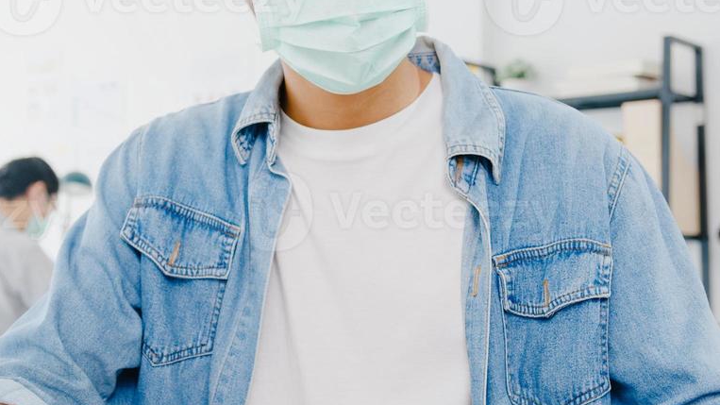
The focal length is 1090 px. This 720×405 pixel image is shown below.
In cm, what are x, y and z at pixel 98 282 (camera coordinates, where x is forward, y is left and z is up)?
(124, 30, -9)

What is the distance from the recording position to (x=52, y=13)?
4.95m

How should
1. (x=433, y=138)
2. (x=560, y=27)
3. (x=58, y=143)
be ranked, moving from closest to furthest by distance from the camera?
1. (x=433, y=138)
2. (x=560, y=27)
3. (x=58, y=143)

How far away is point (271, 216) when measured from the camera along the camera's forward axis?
129 cm

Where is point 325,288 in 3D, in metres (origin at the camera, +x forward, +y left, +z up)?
(1.28, 0.04, -0.10)

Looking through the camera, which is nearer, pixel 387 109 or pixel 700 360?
pixel 700 360

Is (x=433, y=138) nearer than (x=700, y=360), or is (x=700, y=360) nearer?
(x=700, y=360)

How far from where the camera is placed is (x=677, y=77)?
372cm

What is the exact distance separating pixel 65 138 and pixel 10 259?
143cm

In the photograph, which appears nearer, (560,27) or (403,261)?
(403,261)

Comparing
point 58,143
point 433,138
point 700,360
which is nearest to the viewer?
point 700,360

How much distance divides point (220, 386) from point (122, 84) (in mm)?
3656

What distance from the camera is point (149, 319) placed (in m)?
1.27

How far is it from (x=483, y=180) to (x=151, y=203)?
389mm

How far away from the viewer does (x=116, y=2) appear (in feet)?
15.6

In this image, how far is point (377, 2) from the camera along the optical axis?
4.39 ft

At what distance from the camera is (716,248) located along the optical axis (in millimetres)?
3677

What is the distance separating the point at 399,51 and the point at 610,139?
27cm

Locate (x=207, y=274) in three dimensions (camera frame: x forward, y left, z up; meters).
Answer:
(1.27, 0.18, -0.08)

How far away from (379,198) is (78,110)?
3777mm

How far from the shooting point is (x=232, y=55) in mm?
4428

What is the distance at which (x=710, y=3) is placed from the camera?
145 inches

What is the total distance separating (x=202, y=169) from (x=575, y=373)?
19.3 inches
